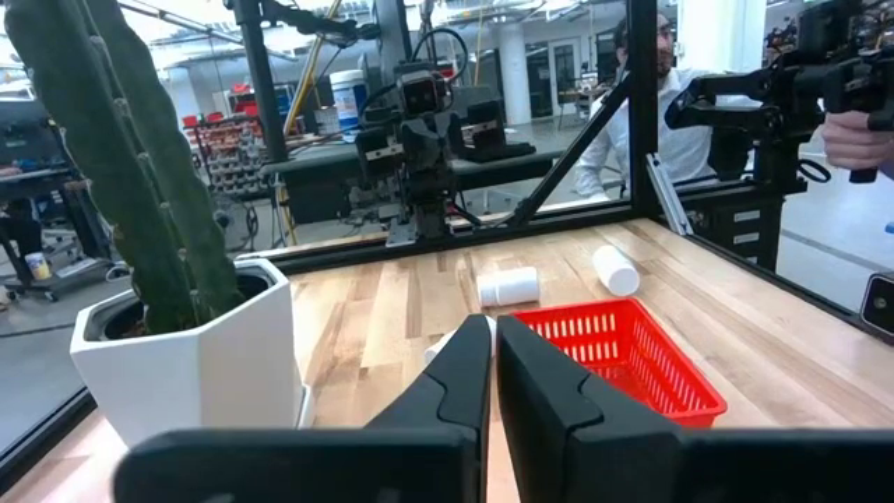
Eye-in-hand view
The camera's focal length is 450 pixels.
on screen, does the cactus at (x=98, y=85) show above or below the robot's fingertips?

above

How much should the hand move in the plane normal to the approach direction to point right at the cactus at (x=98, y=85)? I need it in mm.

left by 211 mm, then up by 59 mm

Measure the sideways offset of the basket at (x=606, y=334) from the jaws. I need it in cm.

right by 12.7 cm

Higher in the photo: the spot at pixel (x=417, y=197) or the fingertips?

the spot at pixel (x=417, y=197)

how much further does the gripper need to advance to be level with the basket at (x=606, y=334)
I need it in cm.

approximately 25.6 cm

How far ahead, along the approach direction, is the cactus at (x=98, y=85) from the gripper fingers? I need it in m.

approximately 0.174 m

